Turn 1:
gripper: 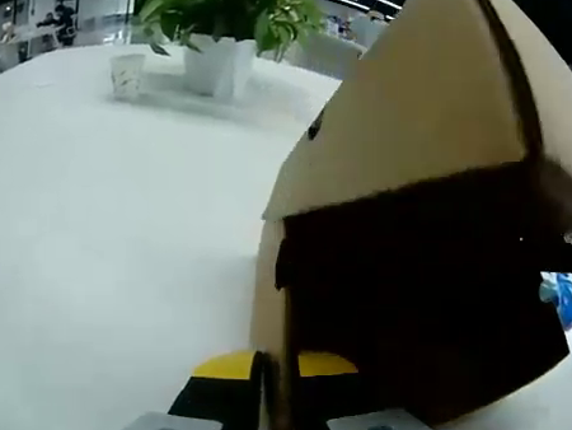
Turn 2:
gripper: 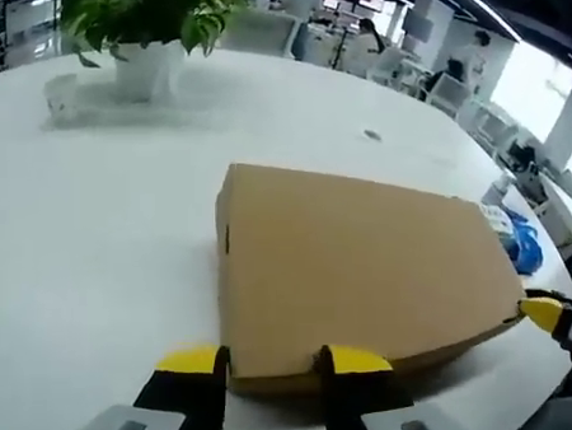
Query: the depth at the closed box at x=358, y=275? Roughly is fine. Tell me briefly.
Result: 16cm from the camera.
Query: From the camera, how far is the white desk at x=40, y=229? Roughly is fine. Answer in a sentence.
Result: The camera is 21cm from the white desk at x=40, y=229.
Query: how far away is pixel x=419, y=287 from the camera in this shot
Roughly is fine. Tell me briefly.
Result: About 16cm.
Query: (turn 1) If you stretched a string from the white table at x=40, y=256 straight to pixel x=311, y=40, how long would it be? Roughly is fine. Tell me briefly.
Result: About 186cm.
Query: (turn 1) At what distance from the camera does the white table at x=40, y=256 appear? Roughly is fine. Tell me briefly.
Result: Around 16cm.
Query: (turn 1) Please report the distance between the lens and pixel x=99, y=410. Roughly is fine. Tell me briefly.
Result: About 10cm from the camera.
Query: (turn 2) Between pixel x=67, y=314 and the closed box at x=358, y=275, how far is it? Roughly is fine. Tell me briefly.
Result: Somewhere around 24cm.
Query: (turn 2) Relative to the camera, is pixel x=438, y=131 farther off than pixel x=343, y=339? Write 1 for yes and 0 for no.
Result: 1
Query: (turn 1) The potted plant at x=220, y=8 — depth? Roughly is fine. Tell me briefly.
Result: Estimated at 34cm.
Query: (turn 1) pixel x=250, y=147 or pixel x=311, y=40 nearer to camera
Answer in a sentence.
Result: Pixel x=250, y=147 is closer.
